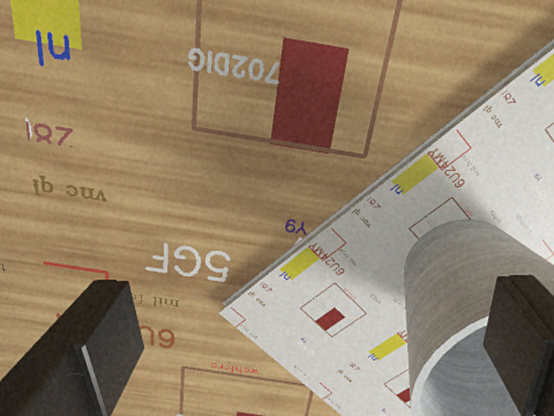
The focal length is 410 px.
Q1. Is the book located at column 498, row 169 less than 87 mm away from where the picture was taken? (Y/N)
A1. N

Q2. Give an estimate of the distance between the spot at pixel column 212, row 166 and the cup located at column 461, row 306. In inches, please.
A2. Somewhere around 5.3 in.

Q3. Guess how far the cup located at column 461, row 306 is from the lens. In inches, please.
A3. The camera is 5.4 in from the cup located at column 461, row 306.

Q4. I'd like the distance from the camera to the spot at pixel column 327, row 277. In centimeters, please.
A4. Approximately 22.3 cm.

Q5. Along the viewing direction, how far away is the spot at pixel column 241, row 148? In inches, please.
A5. I'd estimate 8.2 in.

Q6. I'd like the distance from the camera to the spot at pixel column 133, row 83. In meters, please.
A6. About 0.201 m from the camera.

